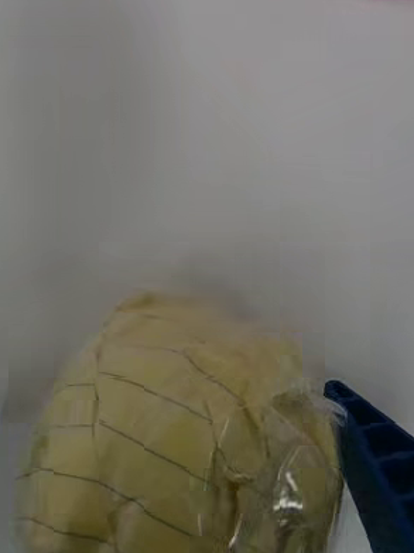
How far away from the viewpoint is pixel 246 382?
9.5 centimetres

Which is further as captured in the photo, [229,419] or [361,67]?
[361,67]

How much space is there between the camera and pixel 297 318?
144mm

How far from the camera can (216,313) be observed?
0.142 m

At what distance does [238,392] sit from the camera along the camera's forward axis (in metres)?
0.093

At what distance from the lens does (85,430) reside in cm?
9.7

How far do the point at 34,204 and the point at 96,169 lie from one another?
1.9cm

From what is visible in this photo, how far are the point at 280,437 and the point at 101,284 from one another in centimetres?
6.7

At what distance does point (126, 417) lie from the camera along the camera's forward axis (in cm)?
9.5

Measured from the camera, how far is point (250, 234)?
14.6cm

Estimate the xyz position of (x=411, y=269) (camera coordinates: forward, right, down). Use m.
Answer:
(0.148, 0.053, -0.002)

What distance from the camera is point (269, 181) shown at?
0.147 meters

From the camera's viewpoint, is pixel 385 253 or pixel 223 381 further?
pixel 385 253

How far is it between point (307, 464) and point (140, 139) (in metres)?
0.091

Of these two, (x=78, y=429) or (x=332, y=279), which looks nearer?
(x=78, y=429)

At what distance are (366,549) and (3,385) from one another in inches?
3.82

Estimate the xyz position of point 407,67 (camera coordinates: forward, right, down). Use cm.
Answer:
(15.3, 5.5, -5.7)

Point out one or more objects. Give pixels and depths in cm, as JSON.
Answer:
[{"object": "trash", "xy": [174, 470], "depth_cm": 8.9}]
